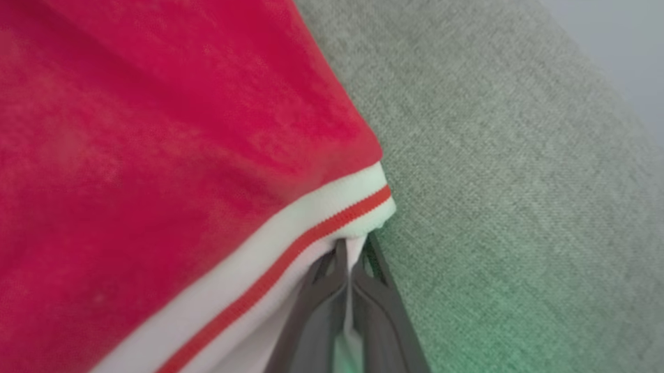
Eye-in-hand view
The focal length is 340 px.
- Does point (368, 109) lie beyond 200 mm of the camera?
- no
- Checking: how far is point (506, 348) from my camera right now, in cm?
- That's 10.7 cm.
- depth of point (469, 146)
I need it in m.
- 0.111 m, roughly.
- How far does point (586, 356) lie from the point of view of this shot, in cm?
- Its depth is about 11.2 cm.
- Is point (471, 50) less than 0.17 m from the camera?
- yes
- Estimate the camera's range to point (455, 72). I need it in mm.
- Approximately 113 mm.
